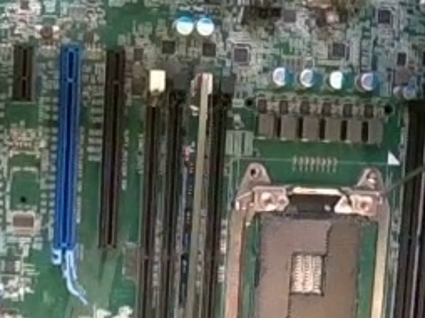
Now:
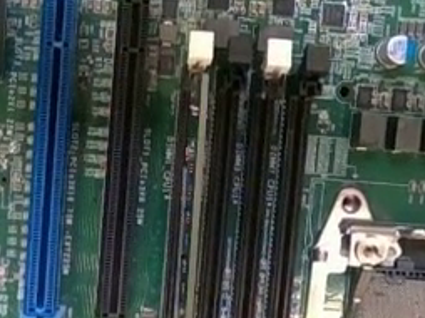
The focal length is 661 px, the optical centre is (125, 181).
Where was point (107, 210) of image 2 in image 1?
[103, 181]
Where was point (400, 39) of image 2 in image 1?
[280, 70]
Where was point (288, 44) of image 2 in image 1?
[210, 76]
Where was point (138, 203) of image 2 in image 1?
[122, 176]
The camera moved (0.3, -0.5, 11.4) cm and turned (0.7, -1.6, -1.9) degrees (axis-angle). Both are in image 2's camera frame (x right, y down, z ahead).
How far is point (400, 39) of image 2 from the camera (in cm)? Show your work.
In image 1: (280, 70)
Lens distortion: small
With the camera's turn undone = (280, 70) rotated by (-0.7, 1.6, 1.9) degrees = (303, 83)
Parallax in x = 303 - 400 = -97 px
Pixels from centre = 303 - 125 = 178 px
Depth = (focal length * move right - pixels from centre * move ahead) / parallax = (661 * 0.3 - 178 * 11.4) / (-97) = (198.3 - 2029.2) / (-97) = -1830.9 / (-97) = 18.9 cm
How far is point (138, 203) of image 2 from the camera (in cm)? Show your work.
In image 1: (122, 176)
Lens distortion: small
With the camera's turn undone = (122, 176) rotated by (-0.7, 1.6, 1.9) degrees = (140, 184)
Parallax in y = 184 - 203 = -19 px
Pixels from centre = 184 - 181 = 3 px
Depth = (focal length * move down - pixels from centre * move ahead) / parallax = (661 * (-0.5) - 3 * 11.4) / (-19) = (-330.5 - 34.2) / (-19) = -364.7 / (-19) = 19.2 cm
